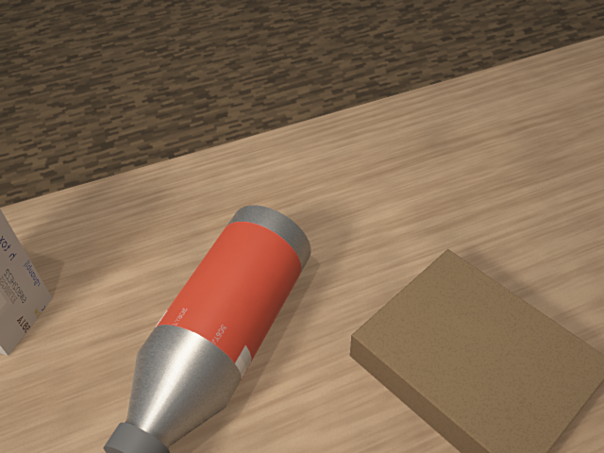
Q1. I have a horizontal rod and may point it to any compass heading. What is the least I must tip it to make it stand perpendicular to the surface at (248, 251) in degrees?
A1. 81°

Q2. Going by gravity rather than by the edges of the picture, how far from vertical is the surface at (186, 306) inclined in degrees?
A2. 69°

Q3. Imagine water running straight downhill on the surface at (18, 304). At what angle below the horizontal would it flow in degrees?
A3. 90°

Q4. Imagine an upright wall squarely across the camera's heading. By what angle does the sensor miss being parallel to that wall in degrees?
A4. 49°

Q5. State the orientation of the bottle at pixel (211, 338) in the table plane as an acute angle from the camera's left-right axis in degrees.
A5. 66°

